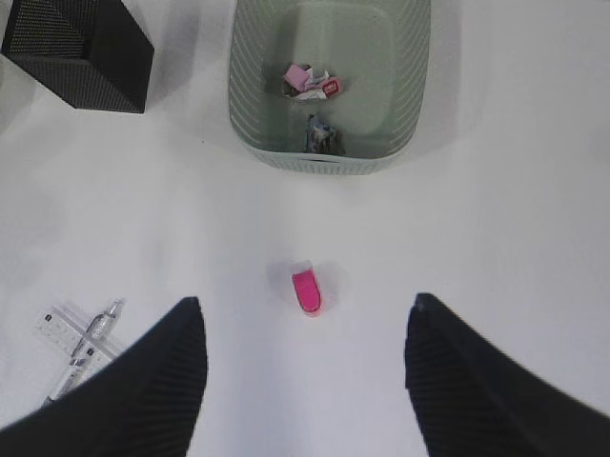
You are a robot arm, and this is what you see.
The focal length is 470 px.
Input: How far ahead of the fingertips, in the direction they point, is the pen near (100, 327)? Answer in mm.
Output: 242mm
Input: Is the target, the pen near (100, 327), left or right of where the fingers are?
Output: Left
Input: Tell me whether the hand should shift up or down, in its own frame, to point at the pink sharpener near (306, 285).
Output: Down
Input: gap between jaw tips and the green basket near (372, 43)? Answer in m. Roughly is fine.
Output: 0.40m
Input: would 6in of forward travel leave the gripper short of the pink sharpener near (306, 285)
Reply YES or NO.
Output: YES
